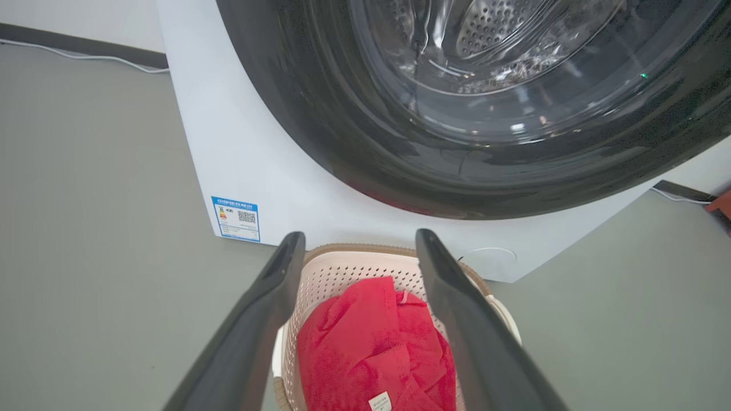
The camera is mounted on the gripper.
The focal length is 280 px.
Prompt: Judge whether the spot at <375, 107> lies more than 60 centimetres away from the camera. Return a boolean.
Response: False

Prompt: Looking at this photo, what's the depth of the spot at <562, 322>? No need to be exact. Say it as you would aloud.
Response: Fifty-four centimetres.

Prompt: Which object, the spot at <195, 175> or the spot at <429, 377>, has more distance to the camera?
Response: The spot at <195, 175>.

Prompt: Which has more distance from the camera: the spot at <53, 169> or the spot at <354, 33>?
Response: The spot at <53, 169>.

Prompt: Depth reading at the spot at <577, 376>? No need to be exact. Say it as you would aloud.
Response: Forty-seven centimetres.

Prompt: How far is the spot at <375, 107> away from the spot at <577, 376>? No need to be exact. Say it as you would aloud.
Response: Fifty-nine centimetres.

